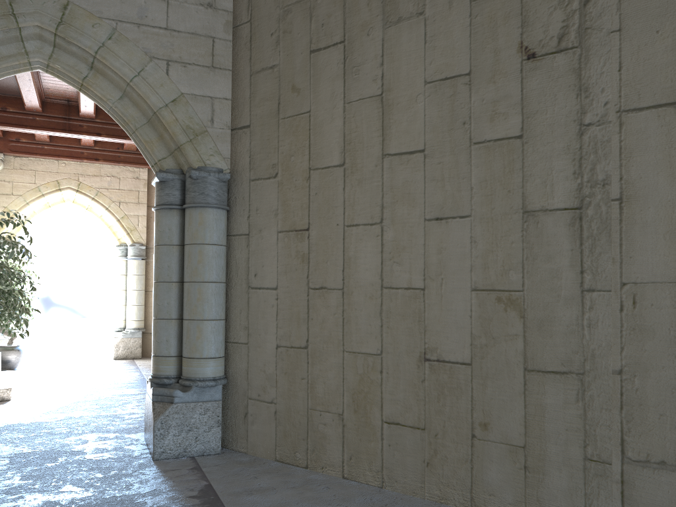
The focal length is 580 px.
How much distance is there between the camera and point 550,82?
250 centimetres

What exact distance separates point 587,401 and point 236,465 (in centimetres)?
197

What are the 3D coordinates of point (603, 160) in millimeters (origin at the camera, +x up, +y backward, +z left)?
(485, -2363, -1071)

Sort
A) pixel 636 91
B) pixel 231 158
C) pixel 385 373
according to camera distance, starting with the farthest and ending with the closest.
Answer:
1. pixel 231 158
2. pixel 385 373
3. pixel 636 91

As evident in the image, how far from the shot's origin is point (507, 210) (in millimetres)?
2604

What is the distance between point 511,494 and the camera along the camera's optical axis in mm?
2557

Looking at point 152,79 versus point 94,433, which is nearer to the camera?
point 152,79

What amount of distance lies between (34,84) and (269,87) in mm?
3852

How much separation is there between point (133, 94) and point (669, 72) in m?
2.83

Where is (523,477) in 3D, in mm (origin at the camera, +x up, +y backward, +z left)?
(-850, -2526, -803)

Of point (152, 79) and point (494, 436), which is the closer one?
point (494, 436)

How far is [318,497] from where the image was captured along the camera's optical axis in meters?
2.84

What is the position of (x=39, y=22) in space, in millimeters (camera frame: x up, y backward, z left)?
(1448, -3274, 1672)

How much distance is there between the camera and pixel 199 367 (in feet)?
11.6

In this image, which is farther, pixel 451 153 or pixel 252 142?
pixel 252 142

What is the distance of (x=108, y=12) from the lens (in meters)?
3.41

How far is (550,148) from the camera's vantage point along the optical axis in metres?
2.50

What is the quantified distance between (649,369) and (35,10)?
358 centimetres

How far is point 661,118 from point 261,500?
238cm

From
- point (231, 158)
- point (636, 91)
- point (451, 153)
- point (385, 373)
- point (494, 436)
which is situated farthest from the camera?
point (231, 158)

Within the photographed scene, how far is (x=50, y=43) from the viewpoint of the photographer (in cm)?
341

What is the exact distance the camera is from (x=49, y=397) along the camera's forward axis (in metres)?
5.50

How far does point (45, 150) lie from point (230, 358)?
247 inches
